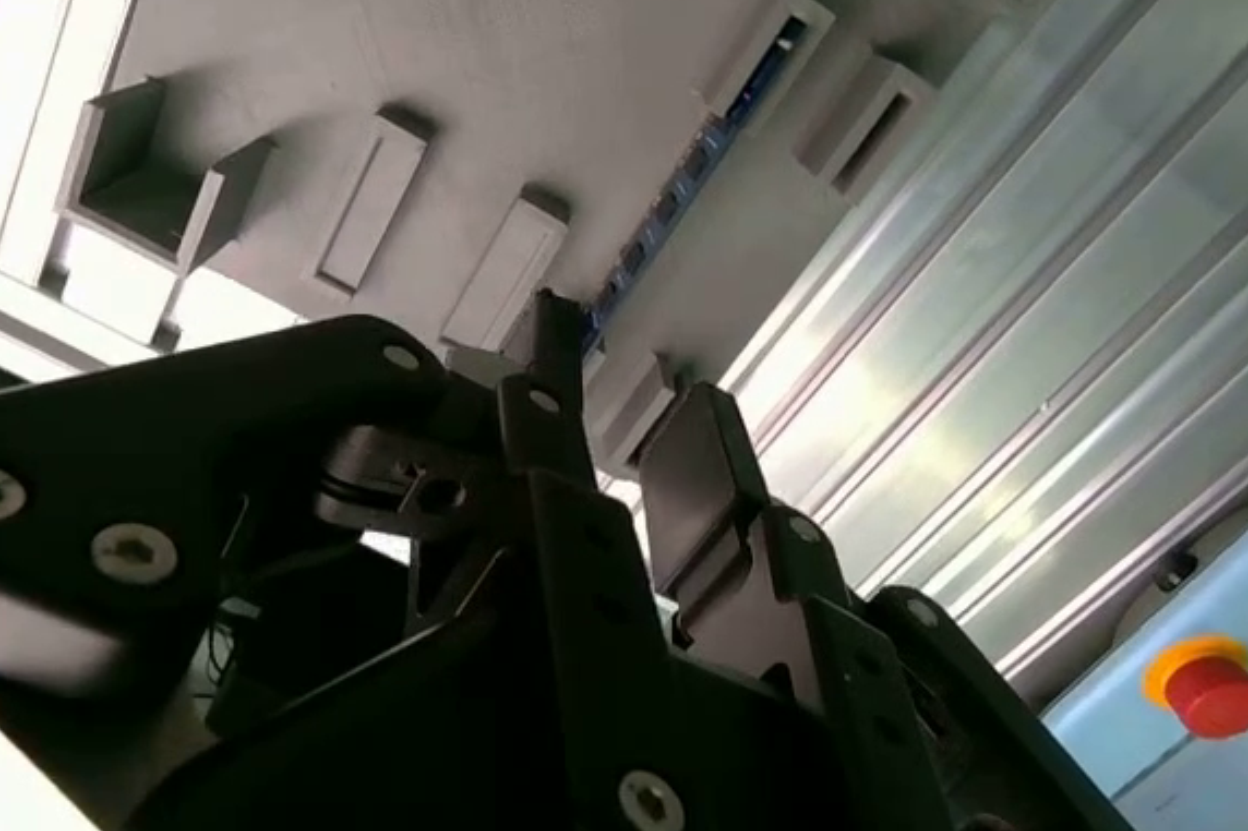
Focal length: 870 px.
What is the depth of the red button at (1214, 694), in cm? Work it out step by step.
Actual size ≈ 2.8 cm
Edges: (1214, 657), (1214, 738)
Size in the image = 738 − 657 = 81 px
Depth = focal length × actual size / size in the image = 870 × 2.8 / 81 = 30.1 cm
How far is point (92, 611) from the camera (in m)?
0.063
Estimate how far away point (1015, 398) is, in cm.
30.2
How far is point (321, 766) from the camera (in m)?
0.063
